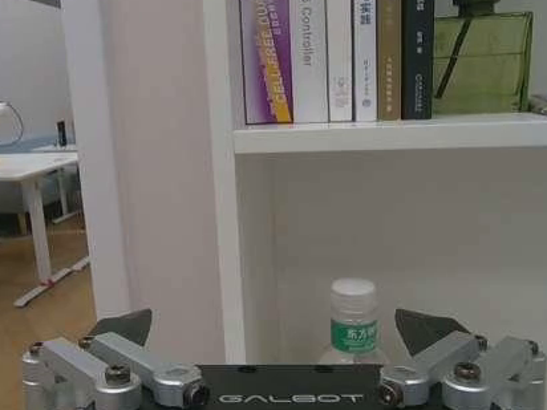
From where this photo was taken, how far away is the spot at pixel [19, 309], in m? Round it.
~2.73 meters
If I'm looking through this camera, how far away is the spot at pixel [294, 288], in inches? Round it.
~27 inches
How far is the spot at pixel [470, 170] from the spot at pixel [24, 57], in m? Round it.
~5.11 meters
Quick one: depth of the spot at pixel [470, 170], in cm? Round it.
~63 centimeters
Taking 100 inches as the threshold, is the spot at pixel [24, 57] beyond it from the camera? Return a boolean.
True
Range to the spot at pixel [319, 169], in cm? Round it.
~65 centimeters
